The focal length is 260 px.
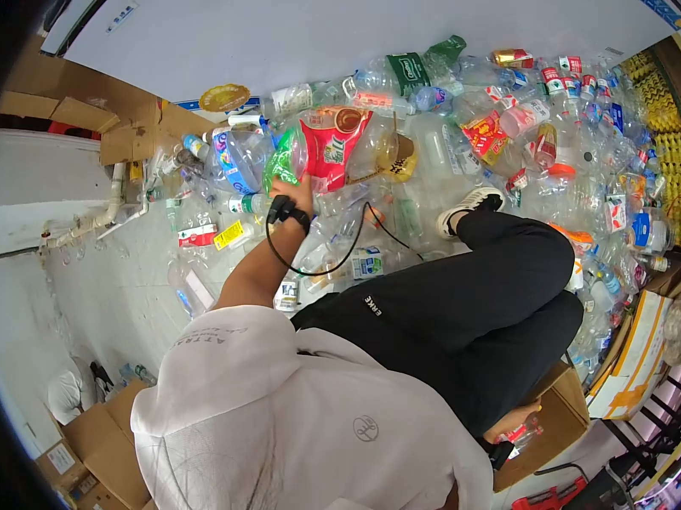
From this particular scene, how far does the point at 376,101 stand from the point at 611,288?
1.108 meters

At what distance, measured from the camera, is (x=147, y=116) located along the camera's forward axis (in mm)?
861

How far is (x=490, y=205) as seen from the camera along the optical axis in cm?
64.9

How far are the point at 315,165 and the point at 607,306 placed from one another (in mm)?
1196

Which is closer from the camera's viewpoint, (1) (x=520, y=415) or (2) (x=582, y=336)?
(1) (x=520, y=415)

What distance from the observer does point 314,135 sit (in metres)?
0.596

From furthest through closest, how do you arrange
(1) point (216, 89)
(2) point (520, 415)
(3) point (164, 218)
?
(3) point (164, 218) > (1) point (216, 89) > (2) point (520, 415)

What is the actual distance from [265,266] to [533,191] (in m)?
0.770

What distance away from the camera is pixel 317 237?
79.3 centimetres

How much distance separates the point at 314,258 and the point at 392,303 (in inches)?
19.55

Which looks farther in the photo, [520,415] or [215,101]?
[215,101]

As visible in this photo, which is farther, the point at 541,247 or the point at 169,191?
the point at 169,191

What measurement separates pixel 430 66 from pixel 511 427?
3.104 feet

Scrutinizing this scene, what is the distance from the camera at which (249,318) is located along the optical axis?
0.626ft

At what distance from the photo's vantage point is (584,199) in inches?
20.27

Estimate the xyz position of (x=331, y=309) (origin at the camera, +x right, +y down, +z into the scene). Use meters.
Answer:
(-0.015, 0.084, 0.404)

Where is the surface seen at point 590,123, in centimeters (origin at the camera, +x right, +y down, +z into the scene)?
(89.0, -47.8, 52.2)

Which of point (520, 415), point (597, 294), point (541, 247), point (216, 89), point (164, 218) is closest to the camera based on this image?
point (541, 247)

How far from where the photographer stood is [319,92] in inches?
25.59

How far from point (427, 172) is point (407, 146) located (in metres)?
0.097

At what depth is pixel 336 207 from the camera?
77.3cm

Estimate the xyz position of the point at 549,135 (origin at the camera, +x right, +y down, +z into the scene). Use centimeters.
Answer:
(60.2, -35.3, 52.1)

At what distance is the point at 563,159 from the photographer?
0.557 m
